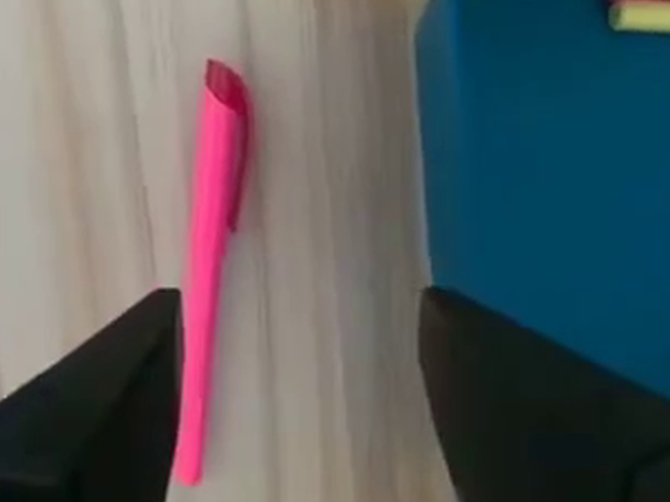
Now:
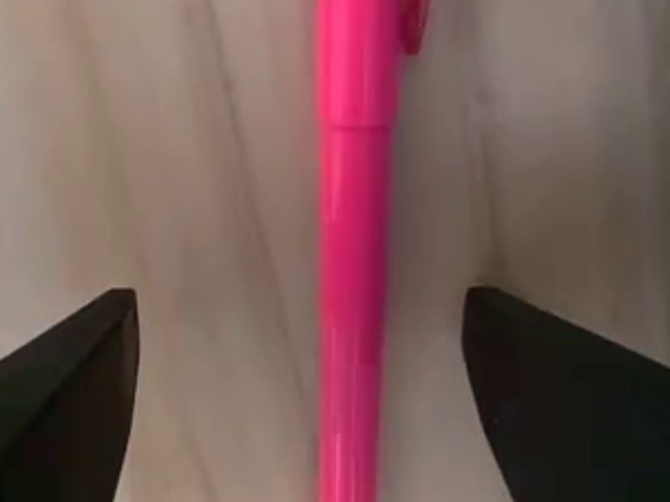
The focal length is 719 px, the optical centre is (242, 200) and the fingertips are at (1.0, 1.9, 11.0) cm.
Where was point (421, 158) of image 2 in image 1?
[237, 279]
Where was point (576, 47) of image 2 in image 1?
[304, 243]
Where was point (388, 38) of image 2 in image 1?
[223, 230]
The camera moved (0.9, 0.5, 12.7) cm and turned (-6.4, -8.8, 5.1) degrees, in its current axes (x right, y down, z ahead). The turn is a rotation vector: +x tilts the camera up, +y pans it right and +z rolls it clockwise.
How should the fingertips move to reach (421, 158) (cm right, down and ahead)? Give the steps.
Match in image 1: (237, 279)
Lens distortion: small
Corrected for the turn = (237, 279) rotated by (6.4, 8.8, -5.1) degrees = (351, 194)
Disparity in x = 351 - 421 = -70 px
Pixels from centre = 351 - 242 = 109 px
Depth = (focal length * move right - pixels from centre * move ahead) / disparity = (719 * 0.9 - 109 * 12.7) / (-70) = (647.1 - 1384.3) / (-70) = -737.2 / (-70) = 10.5 cm
Right of the camera = (x - centre x) * depth / focal length = (421 - 242) * 10.5 / 719 = 2.6 cm
Down from the camera = (y - centre y) * depth / focal length = (158 - 200) * 10.5 / 719 = -0.6 cm
Offset = (right, down, depth) - fingertips = (2.6, -0.6, 10.5) - (1.0, 1.9, 11.0) = (1.6, -2.5, -0.5) cm
Is that point where the fingertips would close? no
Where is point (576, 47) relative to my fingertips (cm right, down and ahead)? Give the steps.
Match in image 1: (304, 243)
Lens distortion: small
Corrected for the turn = (304, 243) rotated by (6.4, 8.8, -5.1) degrees = (418, 152)
Disparity in x = 418 - 576 = -158 px
Pixels from centre = 418 - 242 = 176 px
Depth = (focal length * move right - pixels from centre * move ahead) / disparity = (719 * 0.9 - 176 * 12.7) / (-158) = (647.1 - 2235.2) / (-158) = -1588.1 / (-158) = 10.1 cm
Right of the camera = (x - centre x) * depth / focal length = (576 - 242) * 10.1 / 719 = 4.7 cm
Down from the camera = (y - centre y) * depth / focal length = (47 - 200) * 10.1 / 719 = -2.1 cm
Offset = (right, down, depth) - fingertips = (4.7, -2.1, 10.1) - (1.0, 1.9, 11.0) = (3.7, -4.0, -0.9) cm
Is that point where the fingertips would close? no
